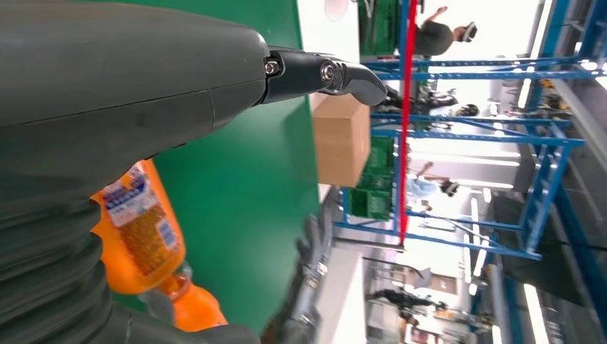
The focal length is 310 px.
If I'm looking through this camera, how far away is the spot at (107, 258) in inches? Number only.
10.4
